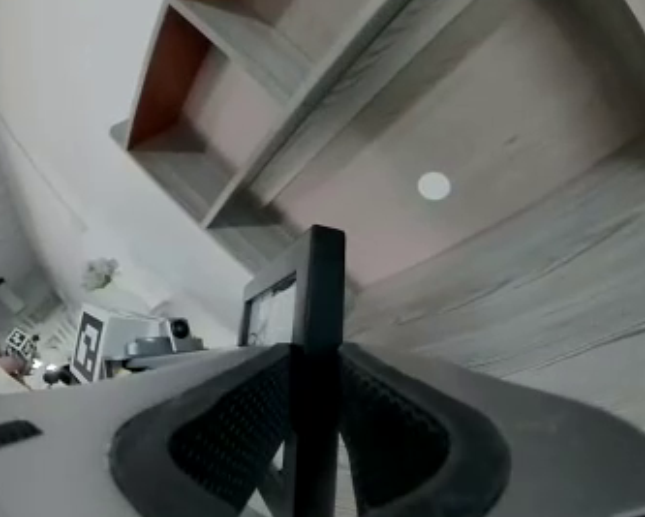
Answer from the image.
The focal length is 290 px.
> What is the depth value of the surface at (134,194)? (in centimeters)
82.3 cm
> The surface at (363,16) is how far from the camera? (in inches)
8.0 in
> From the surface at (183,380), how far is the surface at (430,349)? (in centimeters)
36.9 cm
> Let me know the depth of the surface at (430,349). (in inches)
15.2 in
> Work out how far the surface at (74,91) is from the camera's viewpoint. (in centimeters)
63.3 cm
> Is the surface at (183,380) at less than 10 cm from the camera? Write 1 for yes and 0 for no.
1
